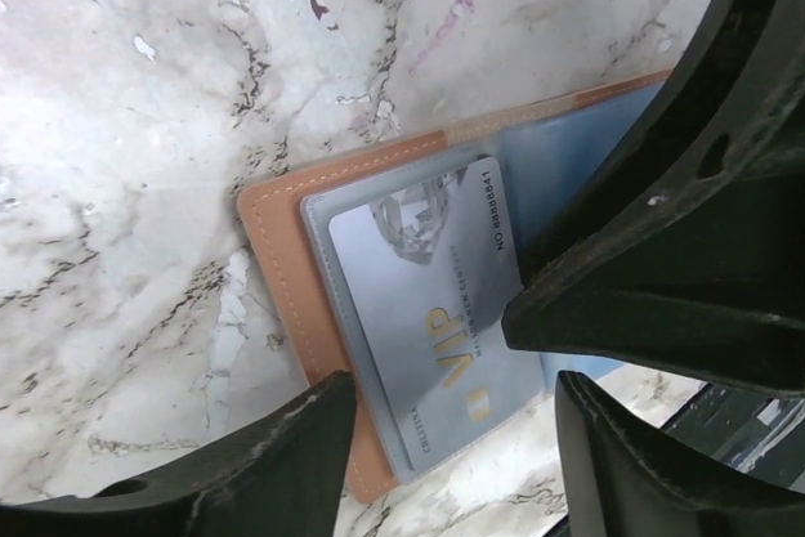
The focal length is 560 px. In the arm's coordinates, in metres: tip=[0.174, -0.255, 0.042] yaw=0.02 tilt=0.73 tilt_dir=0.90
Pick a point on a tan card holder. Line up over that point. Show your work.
Tan card holder: at (268, 202)
Spot straight below the gripper: (424, 355)
Gap right in the image ≈ -0.038 m
Gap up in the image ≈ 0.048 m
Image right, in the arm's axes = (cos(yaw), sin(yaw)) = (cos(0.02), sin(0.02)) = (1.000, 0.020)
Image up, in the arm's axes = (-sin(yaw), cos(yaw)) = (-0.020, 1.000)
Move = gap right · image right + gap up · image up = -0.038 · (1.000, 0.020) + 0.048 · (-0.020, 1.000) = (-0.039, 0.047) m
New position = tip + move = (0.174, -0.255) + (-0.039, 0.047) = (0.135, -0.208) m
Distance to move = √((-0.039)² + 0.047²) = 0.061 m
Lined up before the move (within 0.02 m)? 0.061 ≥ 0.02, so no
